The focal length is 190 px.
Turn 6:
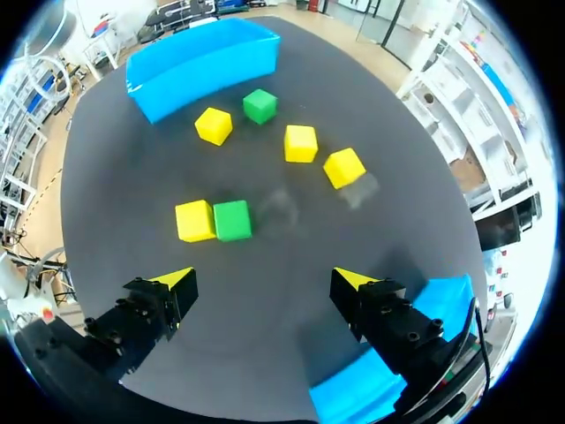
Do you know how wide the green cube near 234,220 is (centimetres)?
3.0 cm
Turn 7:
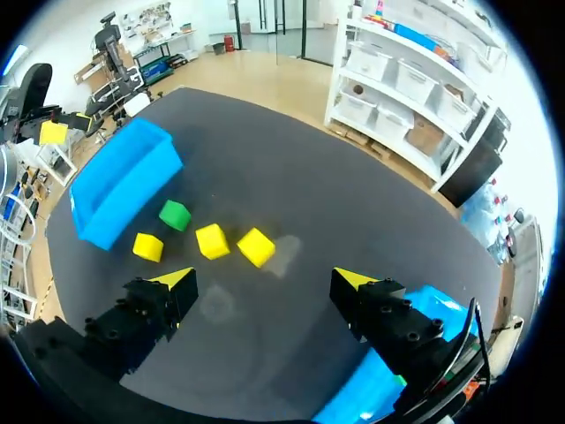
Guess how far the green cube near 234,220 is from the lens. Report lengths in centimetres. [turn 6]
15.4 cm
